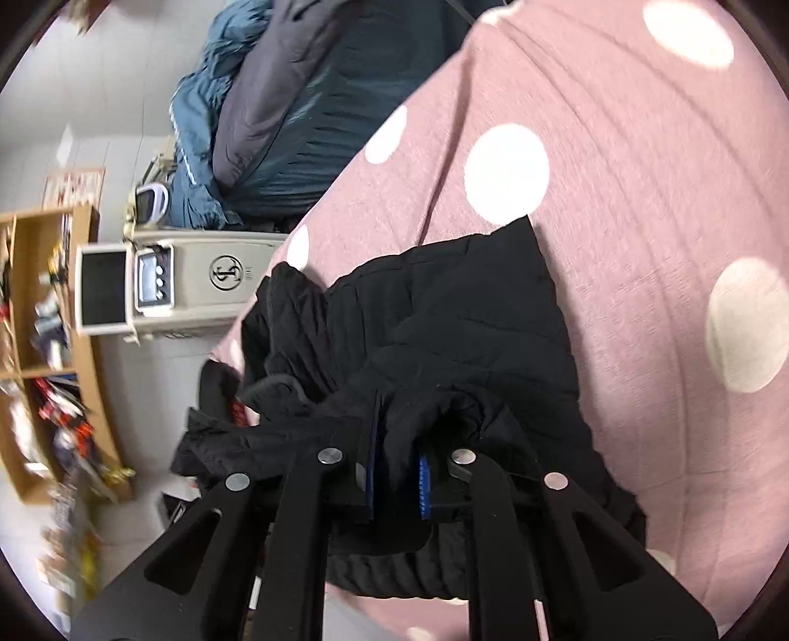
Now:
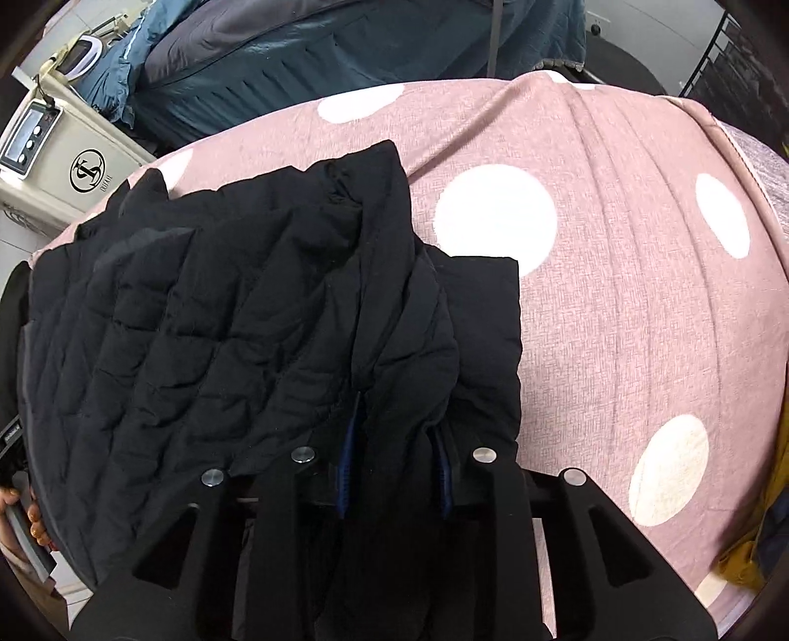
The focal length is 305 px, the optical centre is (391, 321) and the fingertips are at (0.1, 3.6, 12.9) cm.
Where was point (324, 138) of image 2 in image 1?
[381, 178]
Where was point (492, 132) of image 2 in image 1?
[472, 106]
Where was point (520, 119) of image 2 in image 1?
[483, 80]
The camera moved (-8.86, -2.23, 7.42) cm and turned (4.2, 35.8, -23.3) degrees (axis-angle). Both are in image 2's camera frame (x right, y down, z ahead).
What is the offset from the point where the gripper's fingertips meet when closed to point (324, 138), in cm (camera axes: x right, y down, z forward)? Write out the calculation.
In image 1: (381, 178)
Lens distortion: too large to triangulate
Depth ≈ 23.0 cm
Right of the camera ≈ -6.0 cm
Down from the camera ≈ -16.2 cm
Offset = (right, down, depth) - fingertips = (-6.0, -16.2, 23.0) - (0.1, 3.6, 12.9) = (-6.1, -19.8, 10.1) cm
Between the fingers? no
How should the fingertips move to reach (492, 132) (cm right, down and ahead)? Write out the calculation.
In image 1: (472, 106)
Lens distortion: too large to triangulate
Depth ≈ 20.6 cm
Right of the camera ≈ 8.3 cm
Down from the camera ≈ -15.6 cm
Offset = (right, down, depth) - fingertips = (8.3, -15.6, 20.6) - (0.1, 3.6, 12.9) = (8.2, -19.2, 7.7) cm
Between the fingers? no
